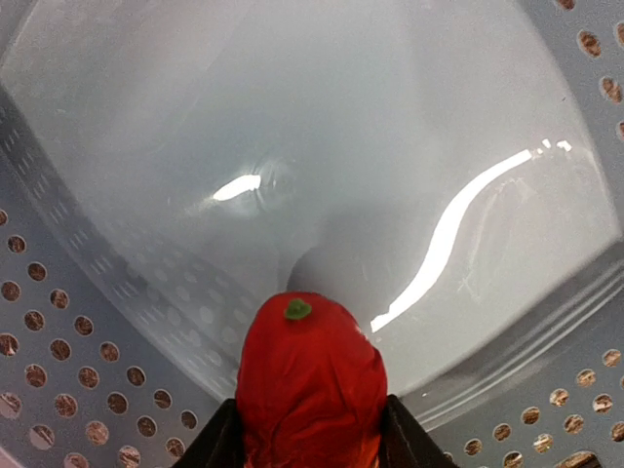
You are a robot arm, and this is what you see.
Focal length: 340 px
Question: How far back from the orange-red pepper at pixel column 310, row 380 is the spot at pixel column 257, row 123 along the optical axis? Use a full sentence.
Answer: The spot at pixel column 257, row 123 is farther from the camera than the orange-red pepper at pixel column 310, row 380 by 2cm.

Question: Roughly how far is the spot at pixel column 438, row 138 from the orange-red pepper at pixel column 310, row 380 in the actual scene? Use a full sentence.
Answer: The orange-red pepper at pixel column 310, row 380 lies at a distance from the spot at pixel column 438, row 138 of about 8cm.

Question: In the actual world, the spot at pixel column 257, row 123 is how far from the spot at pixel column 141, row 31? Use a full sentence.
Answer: Going straight from the spot at pixel column 257, row 123 to the spot at pixel column 141, row 31 covers 5cm.

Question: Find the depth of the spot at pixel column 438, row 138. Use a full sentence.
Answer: The spot at pixel column 438, row 138 has a depth from the camera of 9cm.

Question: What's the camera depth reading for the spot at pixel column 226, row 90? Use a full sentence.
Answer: The distance between the lens and the spot at pixel column 226, row 90 is 9cm.

